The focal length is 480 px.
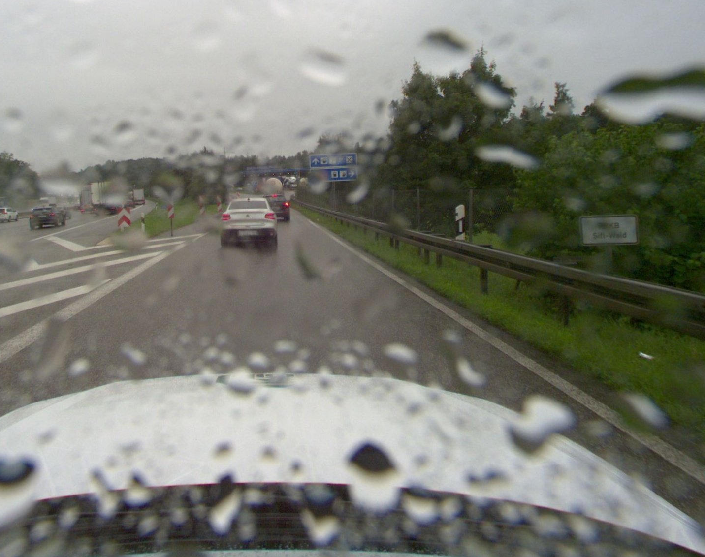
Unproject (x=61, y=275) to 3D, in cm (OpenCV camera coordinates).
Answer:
(-585, 3, 876)

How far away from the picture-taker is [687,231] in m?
6.71

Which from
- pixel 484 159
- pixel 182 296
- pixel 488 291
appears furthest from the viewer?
pixel 484 159

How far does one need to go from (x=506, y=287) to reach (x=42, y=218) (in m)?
28.4

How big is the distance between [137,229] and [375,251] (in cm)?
1423

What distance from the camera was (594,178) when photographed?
24.1 ft

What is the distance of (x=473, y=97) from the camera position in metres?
19.2

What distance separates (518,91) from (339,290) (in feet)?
53.0

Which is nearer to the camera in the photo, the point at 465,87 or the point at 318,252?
the point at 318,252

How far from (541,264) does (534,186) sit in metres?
1.51

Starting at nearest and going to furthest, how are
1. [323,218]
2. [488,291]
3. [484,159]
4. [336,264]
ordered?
1. [488,291]
2. [336,264]
3. [484,159]
4. [323,218]

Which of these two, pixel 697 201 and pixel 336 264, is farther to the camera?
pixel 336 264

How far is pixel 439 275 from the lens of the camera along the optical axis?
870 cm

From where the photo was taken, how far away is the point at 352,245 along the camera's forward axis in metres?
14.9

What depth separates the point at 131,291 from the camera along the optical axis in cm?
721

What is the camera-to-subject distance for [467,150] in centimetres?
1919

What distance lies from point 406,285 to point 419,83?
1308cm

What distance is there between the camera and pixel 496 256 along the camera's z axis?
6.61 meters

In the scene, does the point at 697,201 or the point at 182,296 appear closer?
the point at 697,201

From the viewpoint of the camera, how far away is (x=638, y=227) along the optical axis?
6.13 meters

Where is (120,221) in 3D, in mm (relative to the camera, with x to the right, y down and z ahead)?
(-9178, -2099, 17433)

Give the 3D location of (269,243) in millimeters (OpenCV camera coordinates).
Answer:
(-2447, -970, 13674)

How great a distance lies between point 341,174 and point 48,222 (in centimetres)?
2658
